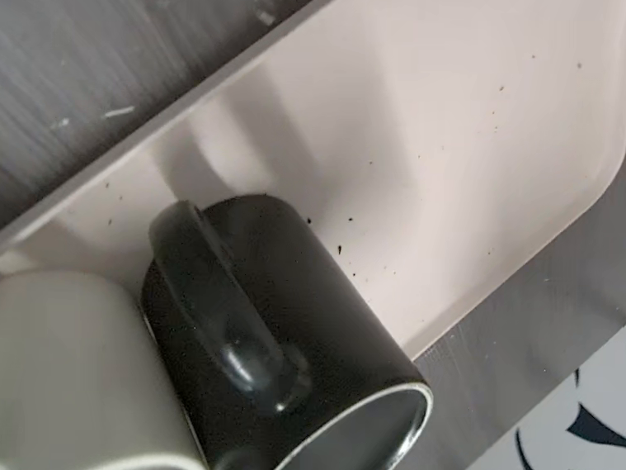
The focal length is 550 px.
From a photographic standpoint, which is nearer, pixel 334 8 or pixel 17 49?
pixel 17 49

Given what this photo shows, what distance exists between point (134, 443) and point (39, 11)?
0.117 m

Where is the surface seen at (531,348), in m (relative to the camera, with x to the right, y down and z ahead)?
(0.235, 0.112, 0.589)

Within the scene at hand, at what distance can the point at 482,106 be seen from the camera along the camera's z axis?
28.0 centimetres

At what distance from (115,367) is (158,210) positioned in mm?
57

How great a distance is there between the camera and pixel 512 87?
0.931 ft

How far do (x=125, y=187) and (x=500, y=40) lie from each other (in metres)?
0.180

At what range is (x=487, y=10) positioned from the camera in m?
0.239

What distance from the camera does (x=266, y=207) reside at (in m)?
0.230

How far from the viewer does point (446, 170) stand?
298 millimetres

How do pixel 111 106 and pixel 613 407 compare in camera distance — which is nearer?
pixel 111 106

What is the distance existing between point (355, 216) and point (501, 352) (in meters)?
0.327

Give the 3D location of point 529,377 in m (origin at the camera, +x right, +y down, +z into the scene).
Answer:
(0.256, 0.155, 0.648)

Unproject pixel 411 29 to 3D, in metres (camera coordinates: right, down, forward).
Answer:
(0.041, -0.079, 0.222)

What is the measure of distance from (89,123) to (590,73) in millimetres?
278

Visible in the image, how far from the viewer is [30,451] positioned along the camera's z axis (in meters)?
0.155

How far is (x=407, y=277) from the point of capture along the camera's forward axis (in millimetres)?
346

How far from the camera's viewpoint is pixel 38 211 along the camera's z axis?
0.177 metres

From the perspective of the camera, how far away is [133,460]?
0.164m

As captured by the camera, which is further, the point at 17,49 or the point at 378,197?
the point at 378,197

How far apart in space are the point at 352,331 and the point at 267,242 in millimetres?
48

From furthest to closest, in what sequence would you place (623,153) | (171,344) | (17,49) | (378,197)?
(623,153), (378,197), (171,344), (17,49)

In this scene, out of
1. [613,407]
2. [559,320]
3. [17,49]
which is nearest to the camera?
[17,49]
